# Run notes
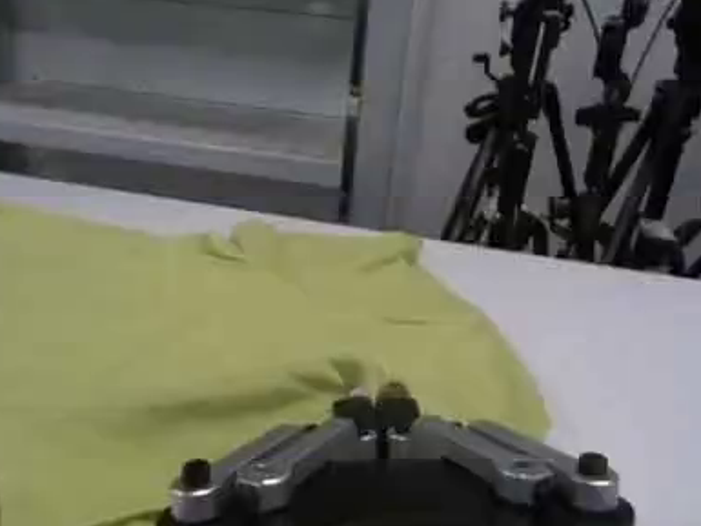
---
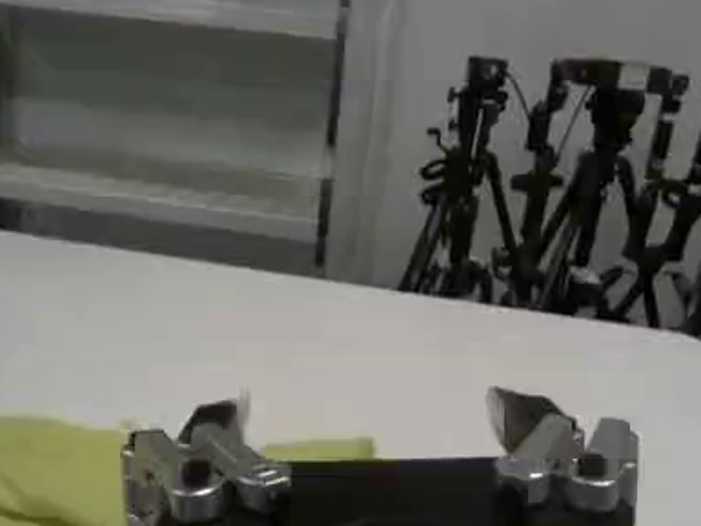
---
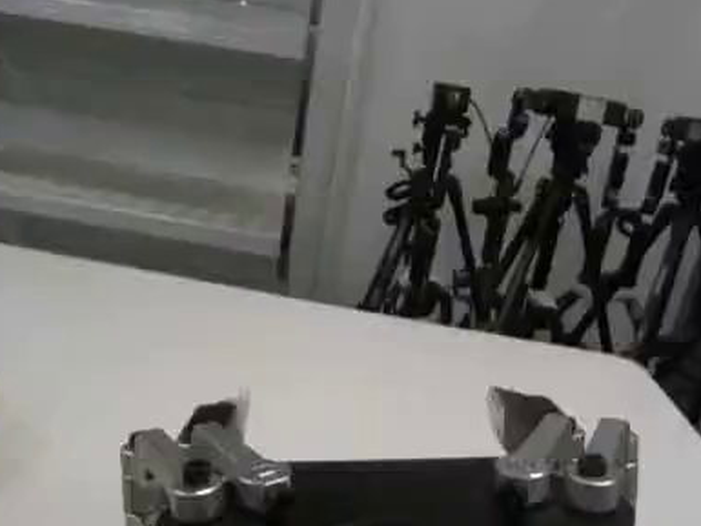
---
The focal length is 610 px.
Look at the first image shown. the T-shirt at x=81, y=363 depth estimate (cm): 30.1
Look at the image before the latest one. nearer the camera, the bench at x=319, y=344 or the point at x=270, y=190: bench at x=319, y=344
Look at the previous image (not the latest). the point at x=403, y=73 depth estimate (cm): 154.1
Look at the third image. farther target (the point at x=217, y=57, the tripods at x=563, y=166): point at x=217, y=57
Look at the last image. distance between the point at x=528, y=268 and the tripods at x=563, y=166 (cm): 22.1
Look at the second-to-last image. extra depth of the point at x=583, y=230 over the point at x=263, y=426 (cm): 82.6
